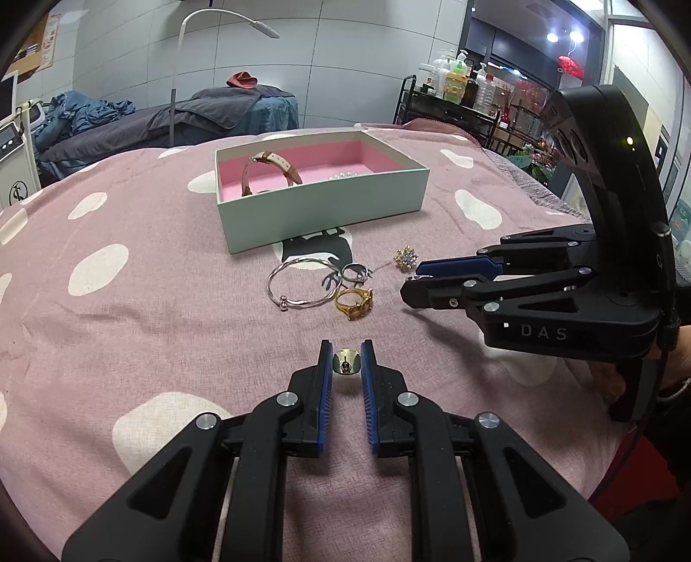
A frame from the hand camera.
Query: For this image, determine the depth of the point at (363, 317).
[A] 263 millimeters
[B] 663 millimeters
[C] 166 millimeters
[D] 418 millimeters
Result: [C]
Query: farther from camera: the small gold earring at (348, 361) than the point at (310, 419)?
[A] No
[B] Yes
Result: [B]
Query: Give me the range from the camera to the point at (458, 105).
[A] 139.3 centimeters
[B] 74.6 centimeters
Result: [B]
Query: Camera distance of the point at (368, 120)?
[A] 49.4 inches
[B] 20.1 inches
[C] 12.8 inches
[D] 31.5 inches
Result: [A]
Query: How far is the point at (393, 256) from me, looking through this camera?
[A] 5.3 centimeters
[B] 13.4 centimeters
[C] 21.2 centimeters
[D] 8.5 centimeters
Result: [C]
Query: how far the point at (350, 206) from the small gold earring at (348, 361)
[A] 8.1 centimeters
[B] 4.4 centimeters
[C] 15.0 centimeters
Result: [C]
